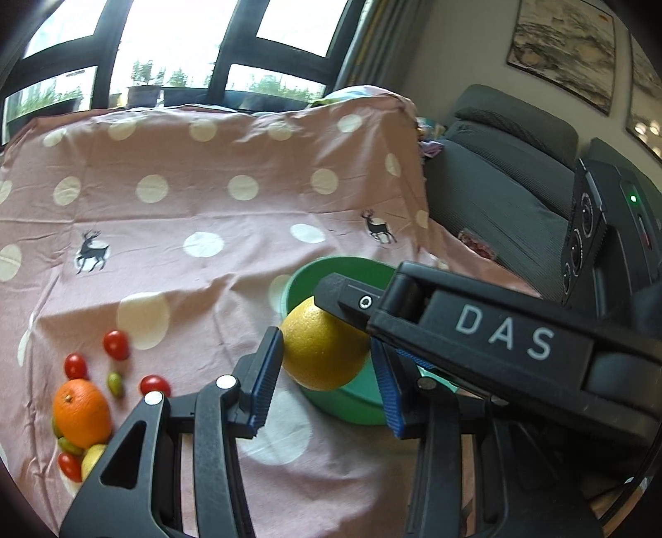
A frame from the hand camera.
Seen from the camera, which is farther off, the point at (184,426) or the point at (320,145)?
point at (320,145)

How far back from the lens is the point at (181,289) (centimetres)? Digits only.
24.9

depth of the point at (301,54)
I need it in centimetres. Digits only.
93.3

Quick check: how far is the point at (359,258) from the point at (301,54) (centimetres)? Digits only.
126.4

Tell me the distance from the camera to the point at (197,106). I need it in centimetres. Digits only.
47.0

